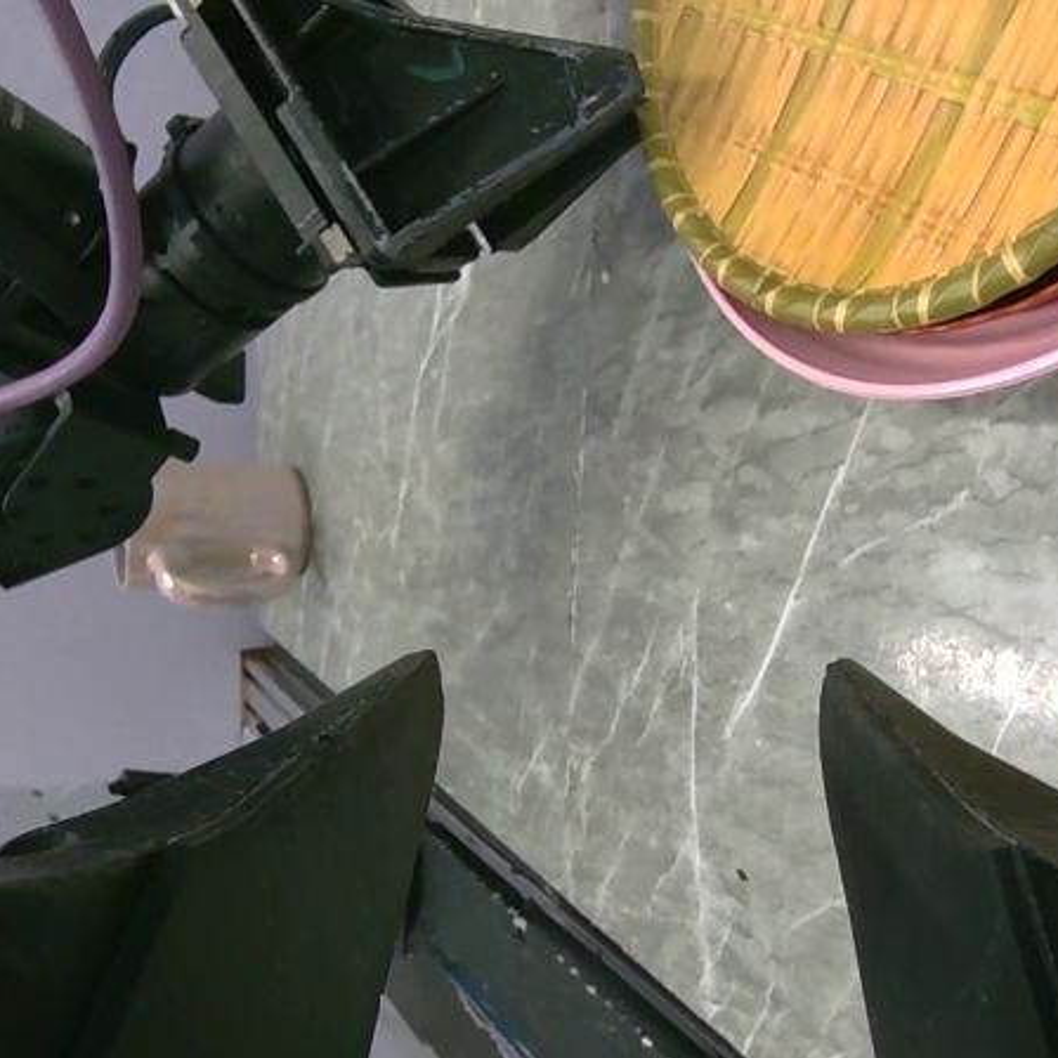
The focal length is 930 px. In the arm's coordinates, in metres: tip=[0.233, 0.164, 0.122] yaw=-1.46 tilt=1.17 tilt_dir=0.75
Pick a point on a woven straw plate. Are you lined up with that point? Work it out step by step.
Woven straw plate: pixel (872, 164)
Going straight down, the gripper lands at: (1035, 628)
Error right in the picture ≈ -0.030 m
Error up in the picture ≈ 0.110 m
Picture right, in the arm's axes = (cos(yaw), sin(yaw)) = (cos(-1.46), sin(-1.46)) = (0.111, -0.994)
Picture up, in the arm's axes = (-sin(yaw), cos(yaw)) = (0.994, 0.111)
Move = error right × picture right + error up × picture up = -0.030 × (0.111, -0.994) + 0.110 × (0.994, 0.111) = (0.106, 0.042) m
Target = tip + move = (0.233, 0.164) + (0.106, 0.042) = (0.339, 0.206) m
Distance to move = √(0.106² + 0.042²) = 0.114 m
Lined up (within 0.02 m)? 0.114 ≥ 0.02, so no
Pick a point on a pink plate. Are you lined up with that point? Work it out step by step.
Pink plate: pixel (1000, 353)
Going straight down, the gripper lands at: (1035, 628)
Error right in the picture ≈ 0.007 m (measured in the arm's xy plane; from this camera angle, the point appears left of the landing spot)
Error up in the picture ≈ 0.060 m
Picture right, in the arm's axes = (cos(yaw), sin(yaw)) = (cos(-1.46), sin(-1.46)) = (0.111, -0.994)
Picture up, in the arm's axes = (-sin(yaw), cos(yaw)) = (0.994, 0.111)
Move = error right × picture right + error up × picture up = 0.007 × (0.111, -0.994) + 0.060 × (0.994, 0.111) = (0.060, 0.000) m
Target = tip + move = (0.233, 0.164) + (0.060, 0.000) = (0.293, 0.164) m
Distance to move = √(0.060² + 0.000²) = 0.060 m
Lined up (within 0.02 m)? 0.060 ≥ 0.02, so no
